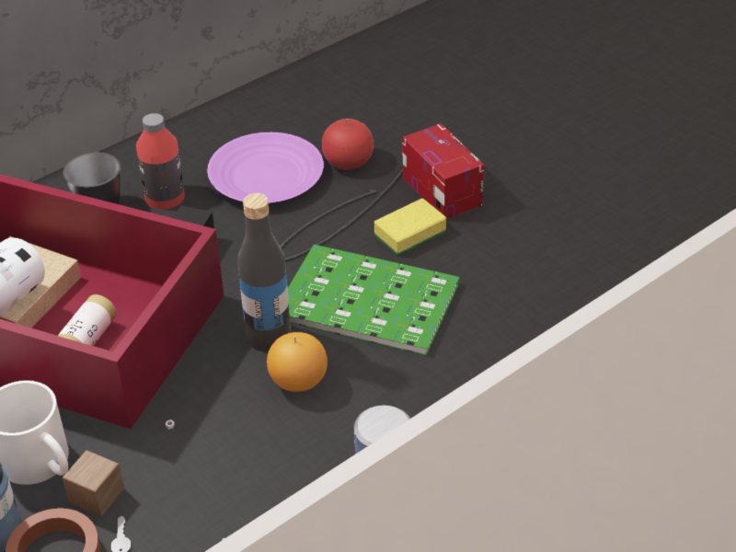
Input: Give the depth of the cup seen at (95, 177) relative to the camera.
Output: That's 1.99 m.
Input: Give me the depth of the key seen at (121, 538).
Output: Looks like 1.54 m.
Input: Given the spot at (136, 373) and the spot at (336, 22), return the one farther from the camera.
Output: The spot at (336, 22) is the farther one.
